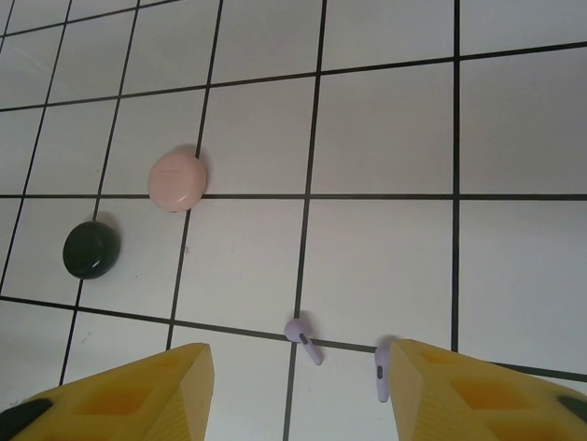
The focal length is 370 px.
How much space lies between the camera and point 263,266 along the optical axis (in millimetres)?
267

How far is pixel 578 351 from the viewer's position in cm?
19.8

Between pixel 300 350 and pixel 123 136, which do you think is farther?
pixel 123 136

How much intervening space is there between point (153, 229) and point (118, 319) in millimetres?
78

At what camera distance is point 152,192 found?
293mm

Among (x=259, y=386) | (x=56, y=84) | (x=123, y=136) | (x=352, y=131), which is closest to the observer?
(x=259, y=386)

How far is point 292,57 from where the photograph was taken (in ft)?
0.986

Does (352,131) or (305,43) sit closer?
(352,131)

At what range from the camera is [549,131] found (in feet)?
0.746

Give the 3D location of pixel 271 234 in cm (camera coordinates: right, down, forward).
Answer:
(-1.6, 1.1, 27.1)

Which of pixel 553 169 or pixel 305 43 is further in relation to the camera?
pixel 305 43

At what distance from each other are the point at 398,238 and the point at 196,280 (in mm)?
153

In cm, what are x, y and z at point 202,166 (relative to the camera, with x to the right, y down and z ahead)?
(-7.2, -4.3, 29.4)

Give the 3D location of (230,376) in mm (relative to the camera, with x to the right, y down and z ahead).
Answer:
(-44, 109, 256)

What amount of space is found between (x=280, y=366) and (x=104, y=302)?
16.3cm

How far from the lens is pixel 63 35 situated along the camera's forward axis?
404mm

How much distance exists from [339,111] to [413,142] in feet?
0.198

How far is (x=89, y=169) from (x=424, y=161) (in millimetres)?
298

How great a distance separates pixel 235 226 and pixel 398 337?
14.0 centimetres

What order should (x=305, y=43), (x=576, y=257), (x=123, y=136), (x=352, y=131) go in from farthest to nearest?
(x=123, y=136)
(x=305, y=43)
(x=352, y=131)
(x=576, y=257)

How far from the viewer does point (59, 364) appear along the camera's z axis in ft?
1.004

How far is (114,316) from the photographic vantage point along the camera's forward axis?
0.984ft

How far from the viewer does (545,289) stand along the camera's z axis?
0.686ft
